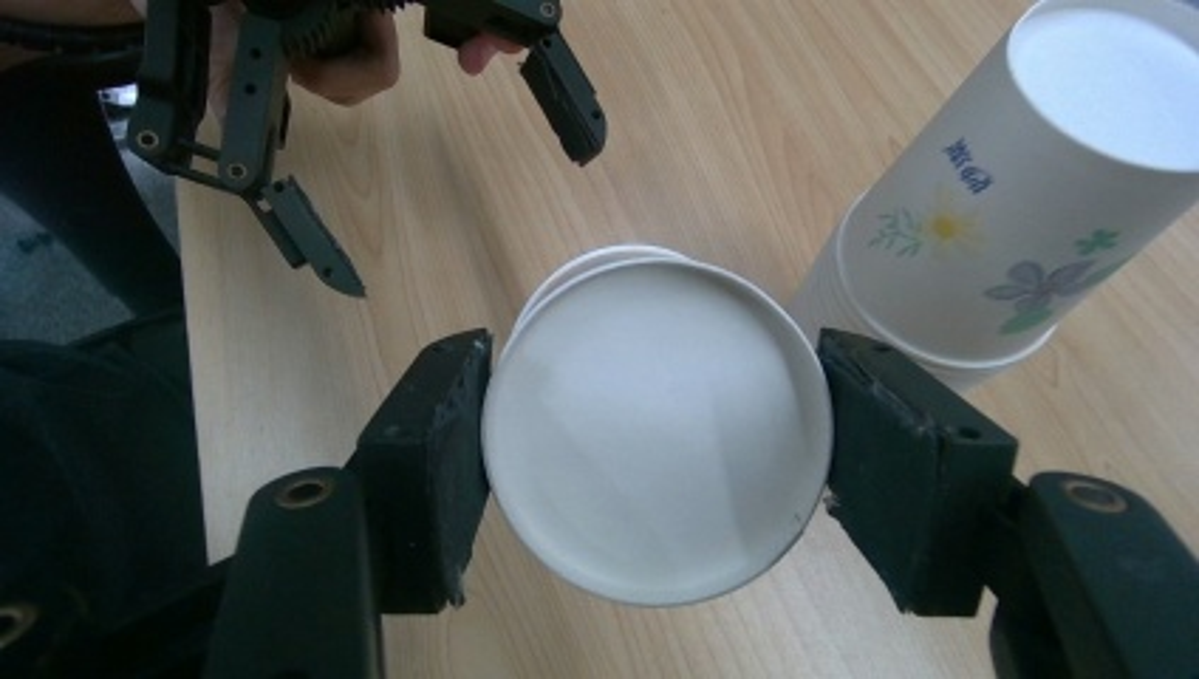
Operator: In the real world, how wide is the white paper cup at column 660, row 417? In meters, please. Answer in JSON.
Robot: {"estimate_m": 0.049}
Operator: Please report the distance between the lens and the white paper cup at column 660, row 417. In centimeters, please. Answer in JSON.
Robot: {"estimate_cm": 8.7}
